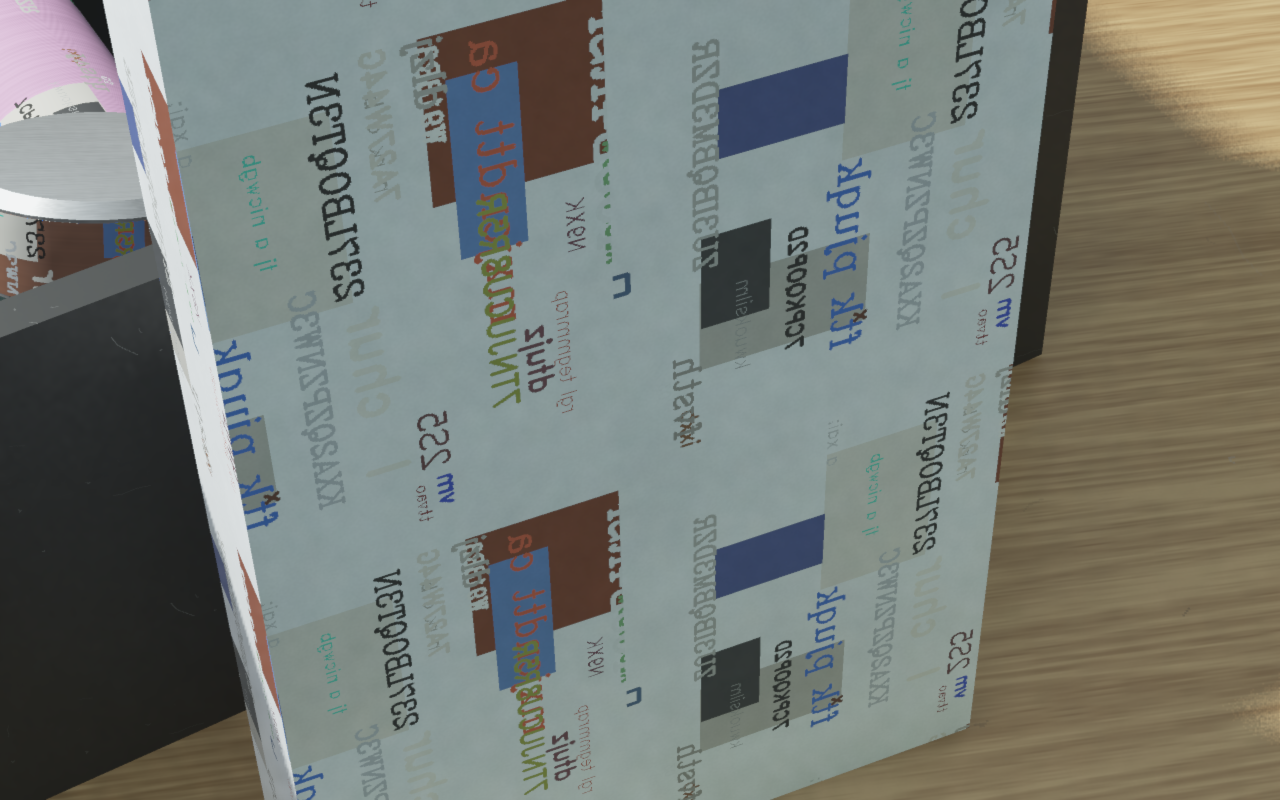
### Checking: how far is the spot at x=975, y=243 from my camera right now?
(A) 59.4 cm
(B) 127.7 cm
(A)

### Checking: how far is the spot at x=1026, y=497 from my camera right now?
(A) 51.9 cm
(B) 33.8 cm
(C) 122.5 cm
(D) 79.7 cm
(D)

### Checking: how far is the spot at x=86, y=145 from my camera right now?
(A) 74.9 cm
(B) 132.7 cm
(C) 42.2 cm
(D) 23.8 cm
(A)

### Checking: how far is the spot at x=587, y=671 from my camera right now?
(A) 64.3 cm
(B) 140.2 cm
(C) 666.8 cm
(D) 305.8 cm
(A)

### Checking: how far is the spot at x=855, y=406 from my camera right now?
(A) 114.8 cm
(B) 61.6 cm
(B)

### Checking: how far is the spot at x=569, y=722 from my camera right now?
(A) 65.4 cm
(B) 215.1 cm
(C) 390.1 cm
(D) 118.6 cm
(A)

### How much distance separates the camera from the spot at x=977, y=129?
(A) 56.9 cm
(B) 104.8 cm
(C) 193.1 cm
(A)

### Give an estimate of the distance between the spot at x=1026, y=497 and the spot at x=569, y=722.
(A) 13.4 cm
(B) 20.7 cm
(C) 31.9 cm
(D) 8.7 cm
(B)

